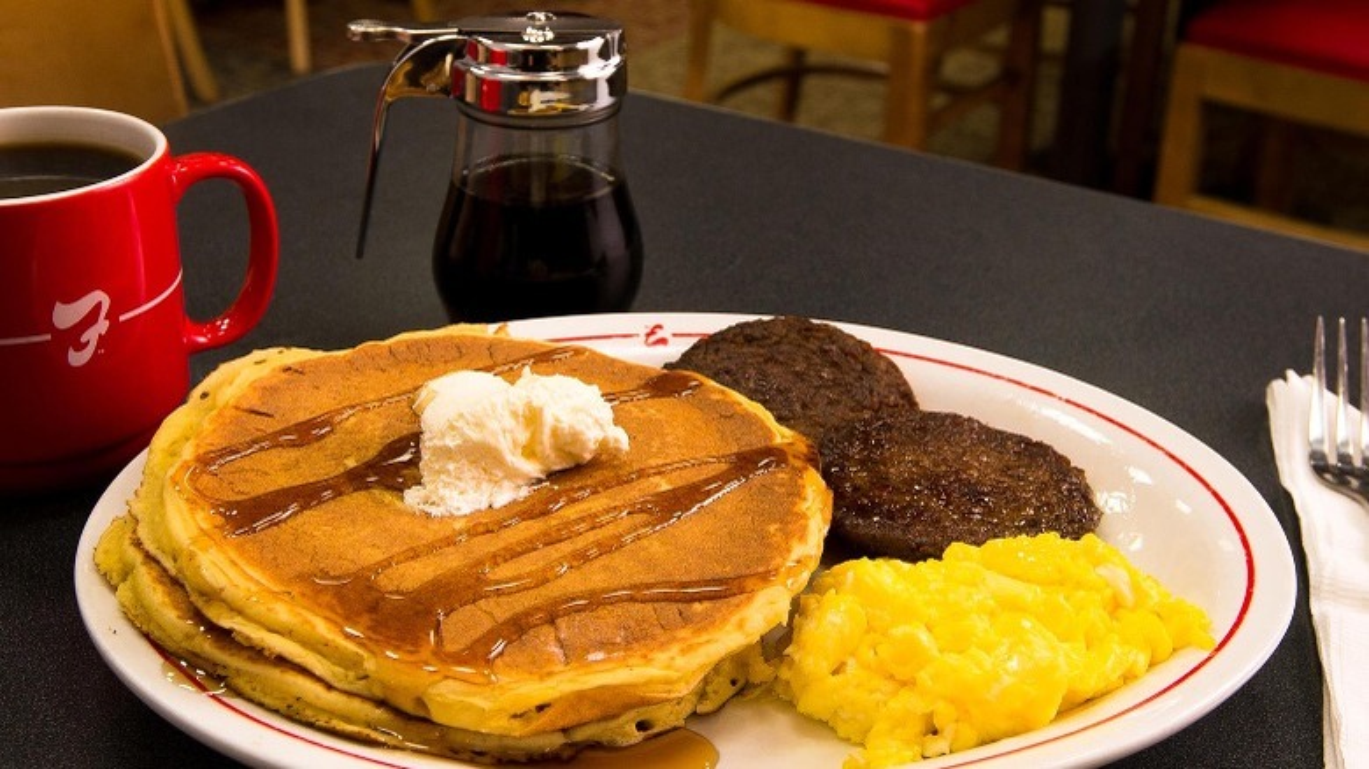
Question: What is the depth value of the chrome dispenser lid near (513, 64)?
Answer: 0.725 metres

Question: If I set the golden brown pancake near (481, 576) beside the browned sausage patty near (948, 485), which one is bigger?
Answer: the golden brown pancake

Question: The chrome dispenser lid near (513, 64): how long?
Answer: 0.091 metres

Question: What distance is the golden brown pancake near (481, 576) from the camera at?
Answer: 0.596 metres

Question: Along whichever side is longest, how long is the dispenser handle near (404, 83)?
Answer: 0.081 metres

Question: For this image, determine the depth of the browned sausage patty near (948, 485).
Answer: 0.677 metres

